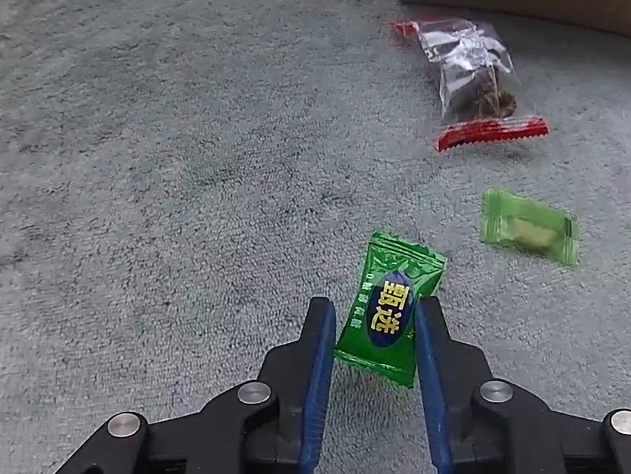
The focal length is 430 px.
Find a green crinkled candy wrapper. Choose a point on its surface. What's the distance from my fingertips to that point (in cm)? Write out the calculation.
Where the fingertips would meet: at (373, 311), depth ≈ 13.1 cm
Green crinkled candy wrapper: at (404, 272), depth ≈ 12.9 cm
Forward = object depth - fingertip depth = 12.9 - 13.1 = -0.2 cm
Right of the fingertips ≈ 0.9 cm
Down from the fingertips ≈ -1.3 cm
Distance = √(forward² + right² + down²) = √((-0.2)² + 0.9² + (-1.3)²) = 1.6 cm
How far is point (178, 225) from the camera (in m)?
0.148
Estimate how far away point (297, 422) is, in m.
0.072
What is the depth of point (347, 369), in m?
0.136
